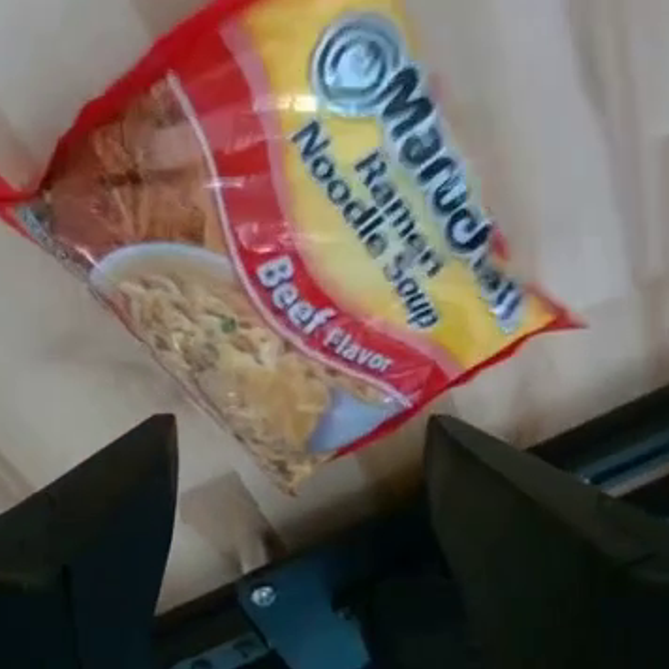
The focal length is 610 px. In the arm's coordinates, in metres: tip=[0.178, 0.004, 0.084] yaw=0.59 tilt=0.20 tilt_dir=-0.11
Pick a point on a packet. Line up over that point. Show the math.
Packet: pixel (250, 202)
Going straight down, the gripper lands at: (251, 302)
Offset right in the picture ≈ 0.000 m
Offset up in the picture ≈ 0.027 m
Picture right, in the arm's axes = (cos(yaw), sin(yaw)) = (cos(0.59), sin(0.59)) = (0.831, 0.556)
Picture up, in the arm's axes = (-sin(yaw), cos(yaw)) = (-0.556, 0.831)
Move = offset right × picture right + offset up × picture up = 0.000 × (0.831, 0.556) + 0.027 × (-0.556, 0.831) = (-0.015, 0.022) m
Goal = tip + move = (0.178, 0.004) + (-0.015, 0.022) = (0.163, 0.026) m
Distance to move = √((-0.015)² + 0.022²) = 0.027 m
Lined up before moving (within 0.02 m)? 0.027 ≥ 0.02, so no
